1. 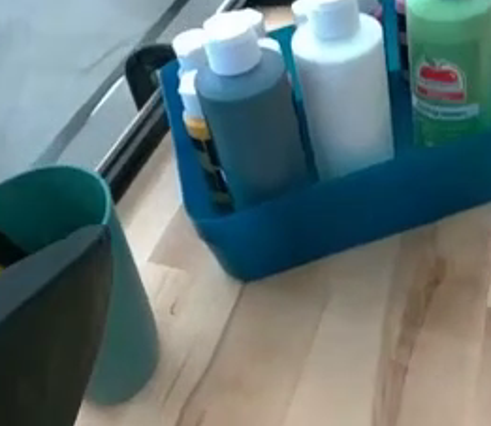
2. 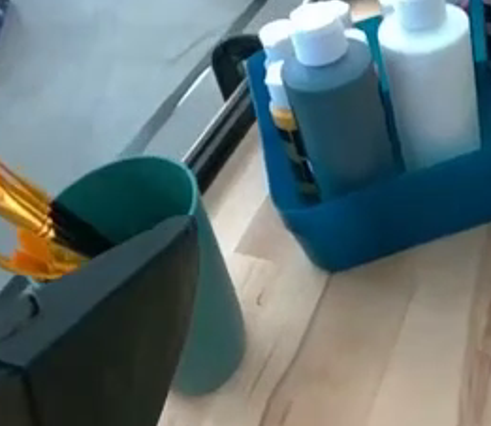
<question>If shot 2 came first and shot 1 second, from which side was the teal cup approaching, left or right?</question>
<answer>Right.</answer>
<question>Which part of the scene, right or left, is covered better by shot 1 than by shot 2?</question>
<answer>Right.</answer>
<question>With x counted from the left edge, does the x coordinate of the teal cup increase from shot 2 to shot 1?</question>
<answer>No.</answer>
